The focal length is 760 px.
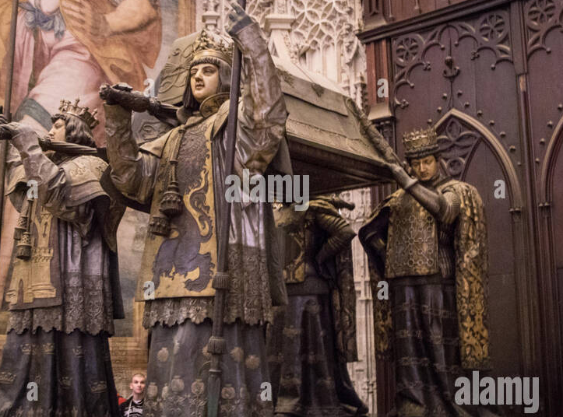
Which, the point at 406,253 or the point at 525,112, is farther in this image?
the point at 525,112

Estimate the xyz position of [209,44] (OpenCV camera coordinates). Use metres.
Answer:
(-0.40, -0.91, 4.25)

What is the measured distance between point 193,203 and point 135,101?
59cm

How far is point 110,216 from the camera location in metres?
4.62

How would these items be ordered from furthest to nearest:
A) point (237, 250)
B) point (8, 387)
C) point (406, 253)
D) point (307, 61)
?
point (307, 61)
point (406, 253)
point (8, 387)
point (237, 250)

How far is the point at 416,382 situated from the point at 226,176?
2564 mm

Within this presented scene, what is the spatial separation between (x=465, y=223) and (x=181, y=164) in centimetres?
240

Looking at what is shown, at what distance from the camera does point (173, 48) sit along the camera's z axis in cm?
491

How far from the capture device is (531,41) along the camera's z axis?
8.48 meters

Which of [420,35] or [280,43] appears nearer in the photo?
[280,43]

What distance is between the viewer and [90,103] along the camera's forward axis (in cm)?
1066

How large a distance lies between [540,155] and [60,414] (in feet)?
19.4

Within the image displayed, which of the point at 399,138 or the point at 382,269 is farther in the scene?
the point at 399,138

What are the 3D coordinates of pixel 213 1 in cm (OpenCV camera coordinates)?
(-109, -332, 1226)

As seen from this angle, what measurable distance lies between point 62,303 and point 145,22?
813 cm

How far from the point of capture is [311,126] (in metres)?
5.06

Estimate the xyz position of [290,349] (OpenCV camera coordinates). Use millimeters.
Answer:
(70, 1075, 5752)

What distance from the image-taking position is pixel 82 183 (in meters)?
4.41

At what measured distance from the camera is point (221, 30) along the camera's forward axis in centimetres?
1094

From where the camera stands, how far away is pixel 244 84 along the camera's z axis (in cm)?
369

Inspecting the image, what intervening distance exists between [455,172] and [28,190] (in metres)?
5.53

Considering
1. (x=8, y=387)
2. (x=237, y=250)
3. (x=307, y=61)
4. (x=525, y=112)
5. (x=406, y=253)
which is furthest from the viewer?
(x=307, y=61)

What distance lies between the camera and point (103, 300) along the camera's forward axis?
456 centimetres
